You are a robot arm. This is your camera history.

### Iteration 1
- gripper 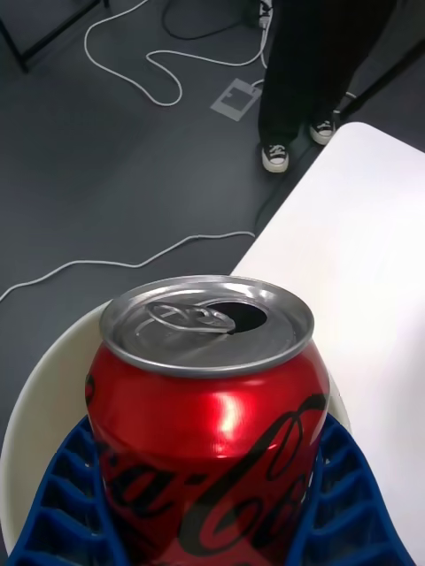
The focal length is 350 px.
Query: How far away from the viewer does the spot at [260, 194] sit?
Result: 4.4 ft
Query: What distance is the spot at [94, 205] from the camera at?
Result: 4.4 ft
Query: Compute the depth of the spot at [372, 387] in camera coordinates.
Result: 1.5 ft

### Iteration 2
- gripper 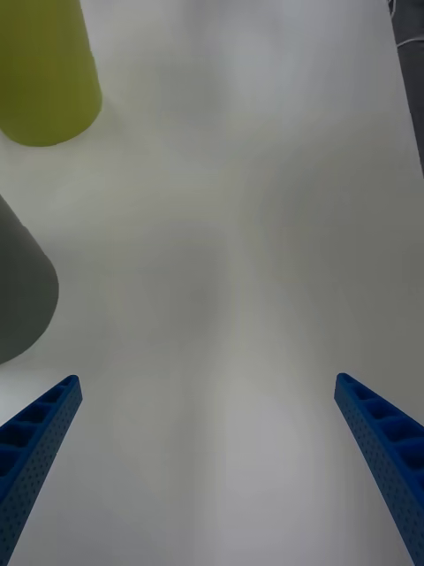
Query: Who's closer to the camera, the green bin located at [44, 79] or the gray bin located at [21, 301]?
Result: the gray bin
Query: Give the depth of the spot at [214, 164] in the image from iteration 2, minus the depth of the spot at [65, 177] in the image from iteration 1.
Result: -3.0 ft
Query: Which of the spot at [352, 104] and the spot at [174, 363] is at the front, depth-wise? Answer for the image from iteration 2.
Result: the spot at [174, 363]
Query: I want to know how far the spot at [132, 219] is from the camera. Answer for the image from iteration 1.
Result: 4.3 ft
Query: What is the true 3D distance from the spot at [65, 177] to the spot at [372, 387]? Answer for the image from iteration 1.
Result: 4.5 ft
